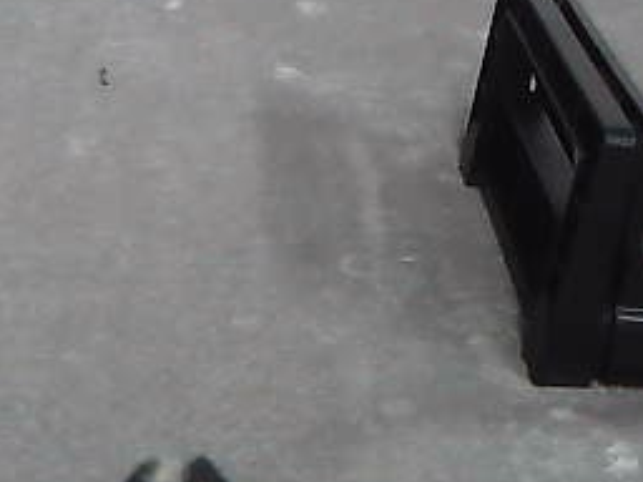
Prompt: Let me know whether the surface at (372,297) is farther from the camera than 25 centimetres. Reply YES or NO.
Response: YES

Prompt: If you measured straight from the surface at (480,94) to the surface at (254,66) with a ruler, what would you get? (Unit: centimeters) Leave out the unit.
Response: 11

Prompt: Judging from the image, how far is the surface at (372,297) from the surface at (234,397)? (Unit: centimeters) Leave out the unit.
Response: 6

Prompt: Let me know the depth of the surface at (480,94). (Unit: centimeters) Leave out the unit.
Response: 40

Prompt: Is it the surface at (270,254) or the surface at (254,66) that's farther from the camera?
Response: surface at (254,66)

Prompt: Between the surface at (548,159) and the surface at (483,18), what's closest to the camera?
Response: surface at (548,159)

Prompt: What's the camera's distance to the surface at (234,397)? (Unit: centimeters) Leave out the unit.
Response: 31

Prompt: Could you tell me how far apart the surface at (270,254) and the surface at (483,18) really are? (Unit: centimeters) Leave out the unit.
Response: 23

